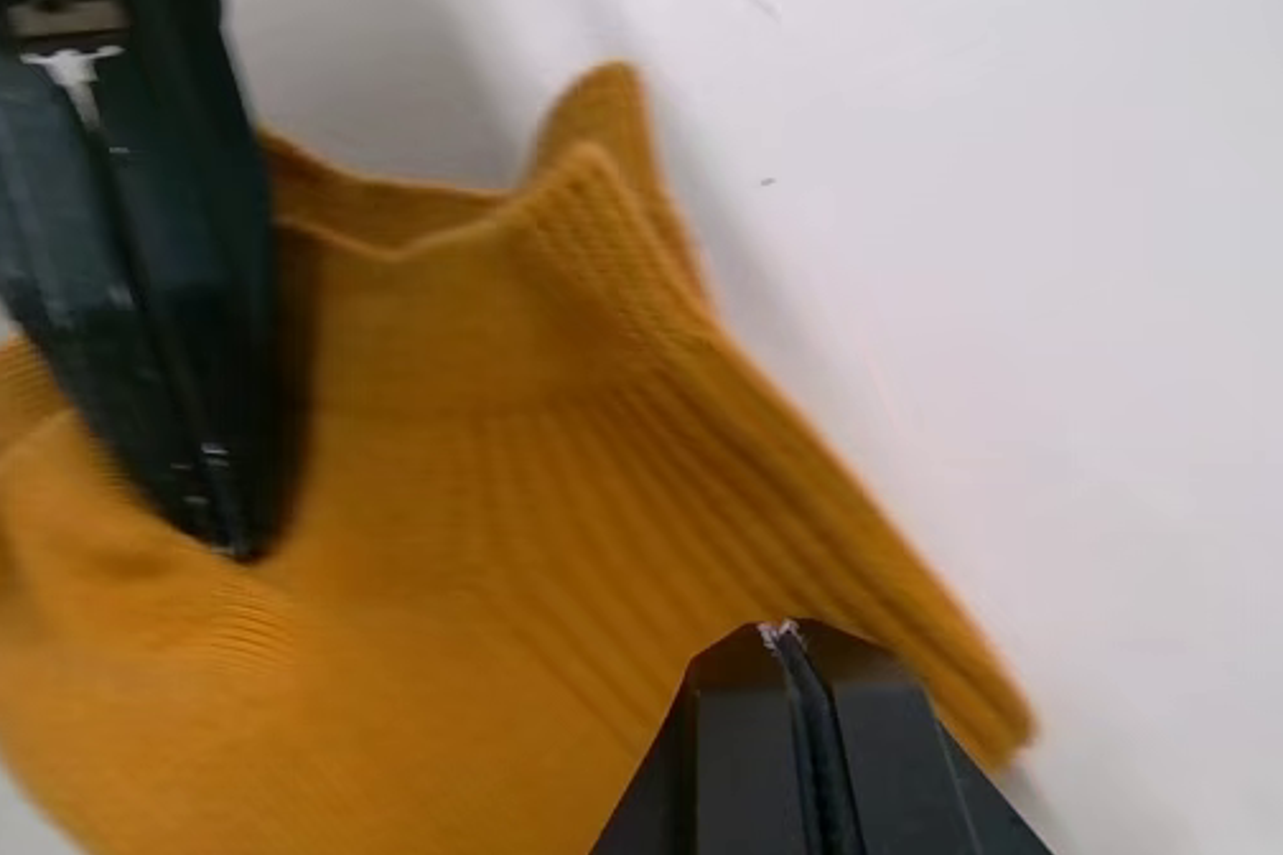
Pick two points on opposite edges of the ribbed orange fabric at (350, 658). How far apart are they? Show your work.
True size ≈ 8.4 cm
Edges: (71, 833), (775, 394)
Size in pixels = sqrt((775 - 71)^2 + (833 - 394)^2) = 830 px
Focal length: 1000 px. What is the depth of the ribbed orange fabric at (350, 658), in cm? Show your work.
Distance = focal length * true size / size in pixels = 1000 * 8.4 / 830 = 10.1 cm
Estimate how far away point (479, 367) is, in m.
0.11
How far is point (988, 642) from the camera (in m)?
0.11
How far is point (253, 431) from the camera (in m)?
0.11
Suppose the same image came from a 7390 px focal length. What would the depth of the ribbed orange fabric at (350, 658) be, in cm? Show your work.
Distance = focal length * true size / size in pixels = 7390 * 8.4 / 830 = 74.8 cm
